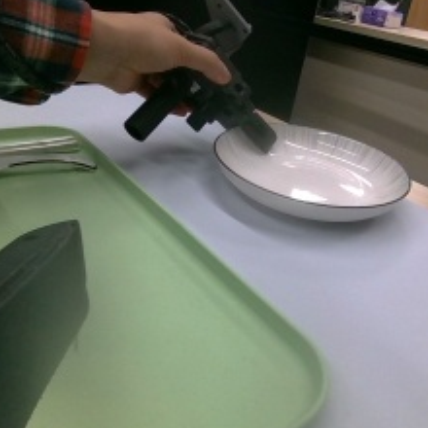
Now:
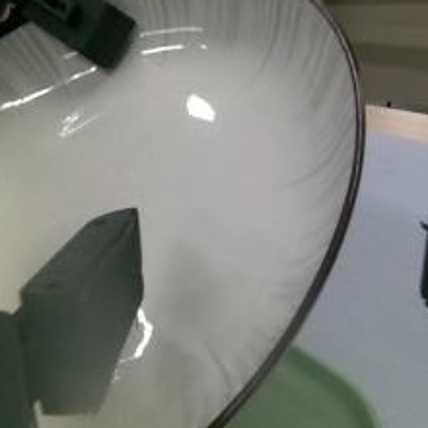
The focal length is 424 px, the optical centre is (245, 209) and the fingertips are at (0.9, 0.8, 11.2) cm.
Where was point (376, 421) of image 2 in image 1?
[325, 375]
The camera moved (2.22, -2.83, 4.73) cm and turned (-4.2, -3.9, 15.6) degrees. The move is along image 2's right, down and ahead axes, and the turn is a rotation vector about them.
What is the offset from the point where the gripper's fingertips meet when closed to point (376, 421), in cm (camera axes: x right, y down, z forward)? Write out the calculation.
In image 1: (325, 375)
Lens distortion: small
With the camera's turn undone = (325, 375) rotated by (4.2, 3.9, -15.6) degrees = (390, 312)
Disparity in y = 312 − 421 = -109 px
Pixels from centre = 312 − 209 = 103 px
Depth = (focal length × move down − pixels from centre × move ahead) ÷ disparity = (424 × (-2.83) − 103 × 4.73) ÷ (-109) = (-1199.92 − 487.19) ÷ (-109) = -1687.11 ÷ (-109) = 15.5 cm
Right of the camera = (x − centre x) × depth ÷ focal length = (376 − 245) × 15.5 ÷ 424 = 4.8 cm
Down from the camera = (y − centre y) × depth ÷ focal length = (421 − 209) × 15.5 ÷ 424 = 7.8 cm
Offset = (right, down, depth) − fingertips = (4.8, 7.8, 15.5) − (0.9, 0.8, 11.2) = (3.9, 7.0, 4.3) cm
Would closing now pinch that exact spot? no
